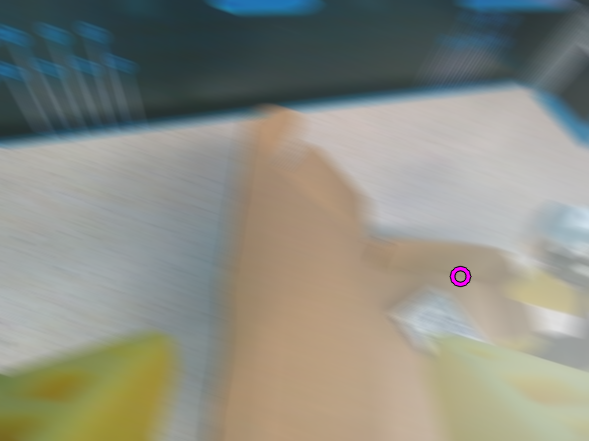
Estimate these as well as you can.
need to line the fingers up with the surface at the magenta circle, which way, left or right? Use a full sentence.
To bring the tool in line with the surface at the magenta circle, nudge it right.
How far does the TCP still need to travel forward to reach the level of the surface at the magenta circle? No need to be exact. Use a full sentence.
Depth-wise, along the approach, the surface at the magenta circle lies in front of the fingers by 30 cm.
